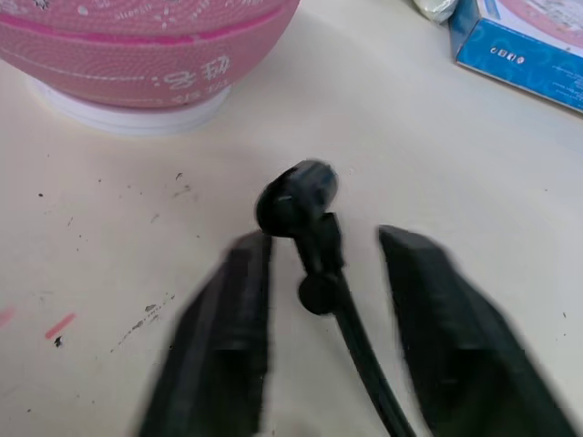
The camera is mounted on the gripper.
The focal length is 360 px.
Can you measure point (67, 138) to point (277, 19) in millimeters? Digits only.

120

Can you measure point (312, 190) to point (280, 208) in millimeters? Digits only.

11

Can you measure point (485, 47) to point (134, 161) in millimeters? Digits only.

329

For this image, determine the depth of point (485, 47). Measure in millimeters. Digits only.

328

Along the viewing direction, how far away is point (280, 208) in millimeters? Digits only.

93

